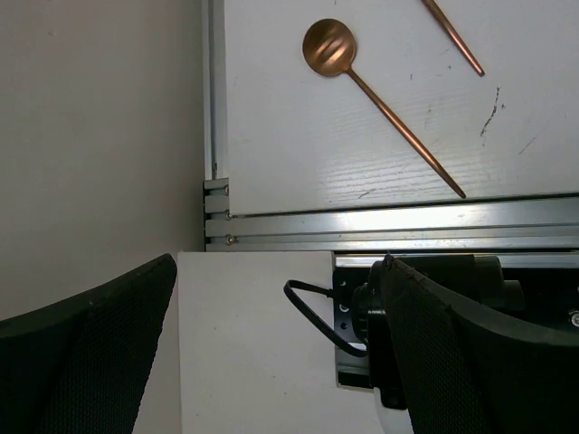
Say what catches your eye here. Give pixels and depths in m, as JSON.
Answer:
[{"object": "copper utensil", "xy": [452, 35], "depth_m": 0.299}]

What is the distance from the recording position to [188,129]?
444mm

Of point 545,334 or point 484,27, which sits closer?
point 545,334

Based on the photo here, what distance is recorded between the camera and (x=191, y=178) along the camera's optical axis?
44.3 centimetres

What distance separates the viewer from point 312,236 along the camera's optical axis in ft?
1.177

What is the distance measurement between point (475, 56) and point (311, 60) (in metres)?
0.143

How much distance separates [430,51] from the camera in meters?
0.310

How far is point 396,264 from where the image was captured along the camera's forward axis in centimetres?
12.9

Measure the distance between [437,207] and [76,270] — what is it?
0.324 m

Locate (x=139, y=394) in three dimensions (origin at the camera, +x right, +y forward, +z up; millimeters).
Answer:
(-49, 115, -57)

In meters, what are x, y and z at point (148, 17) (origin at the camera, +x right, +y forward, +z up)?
(-0.159, 0.397, 0.229)

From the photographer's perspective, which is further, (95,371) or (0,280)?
(0,280)

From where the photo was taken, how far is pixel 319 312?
344 mm

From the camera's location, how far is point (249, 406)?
38.1 centimetres

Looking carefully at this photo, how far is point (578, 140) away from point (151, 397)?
46.1cm

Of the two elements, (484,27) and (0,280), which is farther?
(484,27)

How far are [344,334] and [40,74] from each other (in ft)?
1.139

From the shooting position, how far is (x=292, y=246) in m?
0.369
